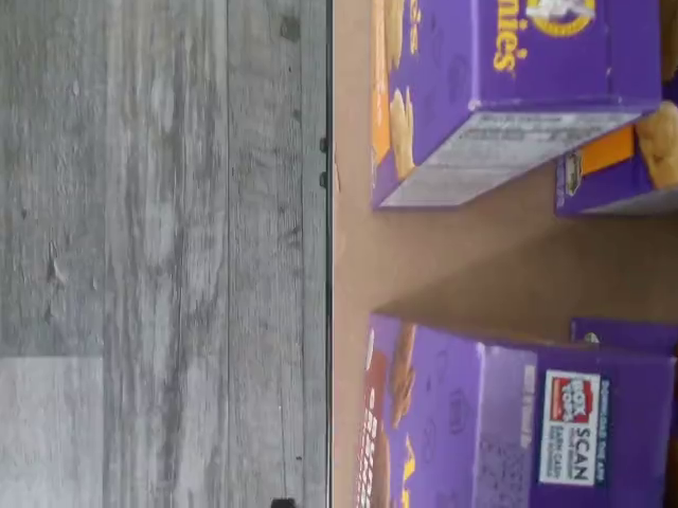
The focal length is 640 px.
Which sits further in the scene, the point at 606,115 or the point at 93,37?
the point at 93,37

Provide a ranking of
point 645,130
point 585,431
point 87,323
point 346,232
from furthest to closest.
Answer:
point 87,323 > point 346,232 > point 645,130 > point 585,431

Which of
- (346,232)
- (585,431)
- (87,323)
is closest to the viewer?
(585,431)

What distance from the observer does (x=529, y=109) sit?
14.9 cm

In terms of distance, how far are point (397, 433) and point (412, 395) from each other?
0.075ft

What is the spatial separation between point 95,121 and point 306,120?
0.131m

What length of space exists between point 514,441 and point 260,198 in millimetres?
295

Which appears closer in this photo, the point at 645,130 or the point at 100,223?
the point at 645,130

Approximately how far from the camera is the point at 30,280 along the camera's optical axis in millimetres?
395

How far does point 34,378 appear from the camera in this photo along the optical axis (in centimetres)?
39.3

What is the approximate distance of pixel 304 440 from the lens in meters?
0.407

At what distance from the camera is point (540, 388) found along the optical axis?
0.468 ft

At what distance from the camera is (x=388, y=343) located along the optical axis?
0.863 feet

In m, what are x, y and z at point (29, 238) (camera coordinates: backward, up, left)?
(-0.396, 0.017, 0.196)

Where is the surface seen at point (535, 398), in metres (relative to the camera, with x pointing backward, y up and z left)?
(-0.143, -0.030, -0.042)

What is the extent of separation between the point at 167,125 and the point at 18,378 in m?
0.180

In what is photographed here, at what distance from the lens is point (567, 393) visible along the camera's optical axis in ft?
0.469

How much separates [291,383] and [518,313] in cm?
15.0

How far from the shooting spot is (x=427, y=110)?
191 mm

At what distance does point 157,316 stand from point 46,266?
0.242 feet

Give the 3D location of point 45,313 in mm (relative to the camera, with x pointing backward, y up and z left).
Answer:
(-395, -30, 186)

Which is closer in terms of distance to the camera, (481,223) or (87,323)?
(481,223)

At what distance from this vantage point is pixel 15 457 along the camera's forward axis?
39.1 cm
